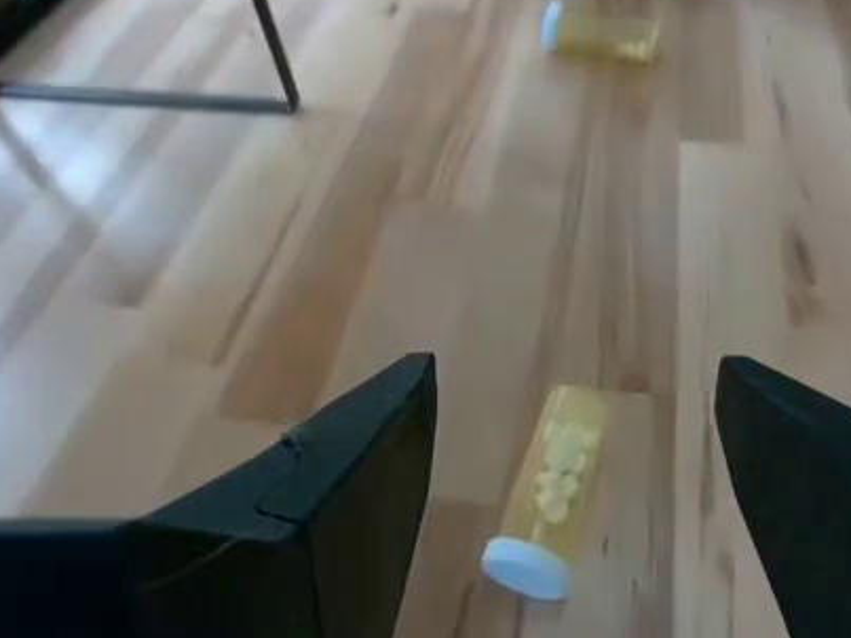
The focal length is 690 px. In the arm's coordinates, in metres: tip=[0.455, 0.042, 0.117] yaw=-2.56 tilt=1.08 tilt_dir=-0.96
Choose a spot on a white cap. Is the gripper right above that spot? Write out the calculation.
White cap: at (520, 567)
Going straight down, the gripper lands at: (586, 615)
Gap right in the image ≈ -0.018 m
Gap up in the image ≈ 0.008 m
Image right, in the arm's axes = (cos(yaw), sin(yaw)) = (cos(-2.56), sin(-2.56)) = (-0.836, -0.549)
Image up, in the arm's axes = (-sin(yaw), cos(yaw)) = (0.549, -0.836)
Move = gap right × image right + gap up × image up = -0.018 × (-0.836, -0.549) + 0.008 × (0.549, -0.836) = (0.019, 0.003) m
Goal = tip + move = (0.455, 0.042) + (0.019, 0.003) = (0.474, 0.045) m
Length of the move = √(0.019² + 0.003²) = 0.019 m
Lined up (within 0.02 m)? 0.019 < 0.02, so yes
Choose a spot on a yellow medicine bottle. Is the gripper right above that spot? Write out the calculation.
Yellow medicine bottle: at (577, 32)
Going straight down, the gripper lands at: (586, 615)
Gap right in the image ≈ 0.011 m
Gap up in the image ≈ 0.302 m
Image right, in the arm's axes = (cos(yaw), sin(yaw)) = (cos(-2.56), sin(-2.56)) = (-0.836, -0.549)
Image up, in the arm's axes = (-sin(yaw), cos(yaw)) = (0.549, -0.836)
Move = gap right × image right + gap up × image up = 0.011 × (-0.836, -0.549) + 0.302 × (0.549, -0.836) = (0.157, -0.259) m
Goal = tip + move = (0.455, 0.042) + (0.157, -0.259) = (0.612, -0.217) m
Length of the move = √(0.157² + (-0.259)²) = 0.303 m
Lined up (within 0.02 m)? 0.303 ≥ 0.02, so no
